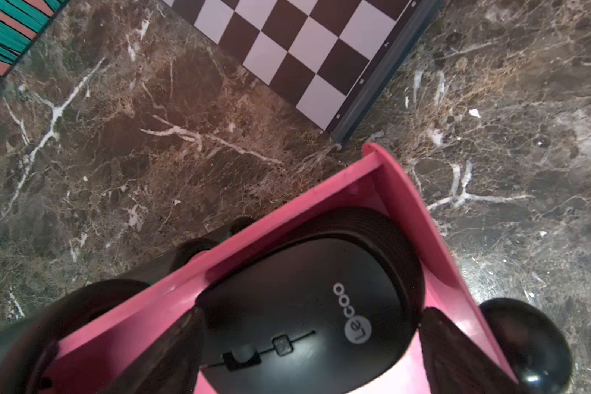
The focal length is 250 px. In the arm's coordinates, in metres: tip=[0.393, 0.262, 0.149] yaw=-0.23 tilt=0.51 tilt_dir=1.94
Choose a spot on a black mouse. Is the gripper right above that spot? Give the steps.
Black mouse: pixel (311, 315)
Spot straight below the gripper: (310, 319)
Offset right in the image: about 0.003 m
Offset up in the image: about 0.007 m
Image right, in the arm's axes = (cos(yaw), sin(yaw)) = (cos(-0.23), sin(-0.23)) = (0.974, -0.228)
Image up, in the arm's axes = (-sin(yaw), cos(yaw)) = (0.228, 0.974)
Move = offset right * image right + offset up * image up = 0.003 * (0.974, -0.228) + 0.007 * (0.228, 0.974) = (0.005, 0.006) m
Target = tip + move = (0.393, 0.262) + (0.005, 0.006) = (0.398, 0.268) m
Distance to move = sqrt(0.005^2 + 0.006^2) = 0.008 m
Lined up (within 0.02 m)? 0.008 < 0.02, so yes
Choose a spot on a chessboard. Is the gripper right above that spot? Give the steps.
Chessboard: pixel (318, 15)
Spot straight below the gripper: (310, 319)
Offset right in the image: about -0.024 m (measured parallel to the ground, though from here the point appears right of the landing spot)
Offset up in the image: about 0.155 m
Image right, in the arm's axes = (cos(yaw), sin(yaw)) = (cos(-0.23), sin(-0.23)) = (0.974, -0.228)
Image up, in the arm's axes = (-sin(yaw), cos(yaw)) = (0.228, 0.974)
Move = offset right * image right + offset up * image up = -0.024 * (0.974, -0.228) + 0.155 * (0.228, 0.974) = (0.012, 0.156) m
Target = tip + move = (0.393, 0.262) + (0.012, 0.156) = (0.405, 0.418) m
Distance to move = sqrt(0.012^2 + 0.156^2) = 0.156 m
Lined up (within 0.02 m)? 0.156 >= 0.02, so no
